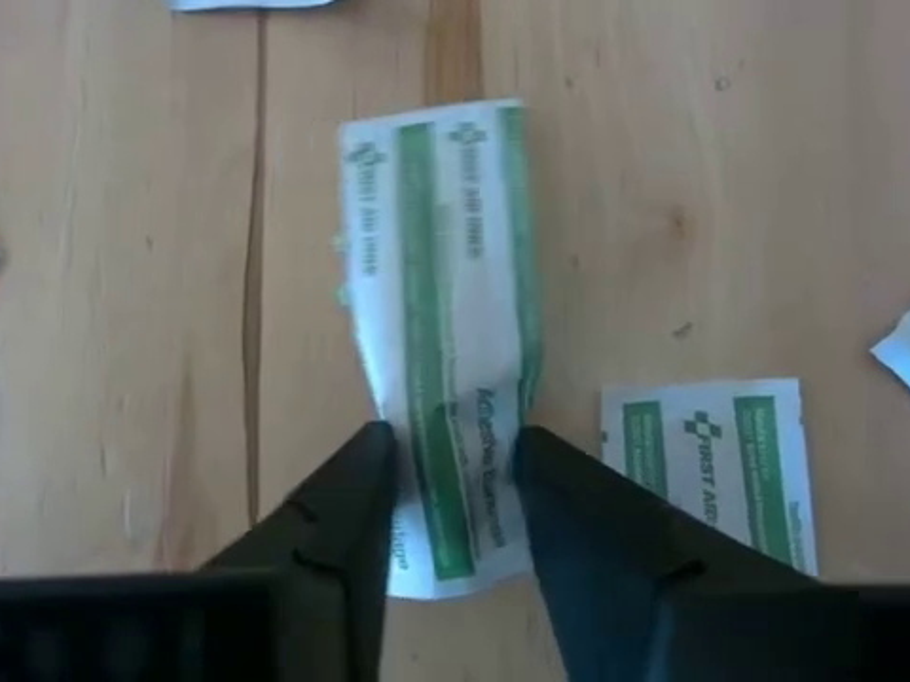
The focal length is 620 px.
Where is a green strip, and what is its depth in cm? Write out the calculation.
Position in the image: (414, 141)
Endpoints: (407, 127), (449, 578)
Size in the image = sqrt((449 - 407)**2 + (578 - 127)**2) = 453 px
Physical size ~ 6.3 cm
Distance from the camera = focal length * physical size / size in the image = 620 * 6.3 / 453 = 8.6 cm
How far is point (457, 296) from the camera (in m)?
0.08
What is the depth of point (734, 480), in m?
0.08
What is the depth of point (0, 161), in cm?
9.7
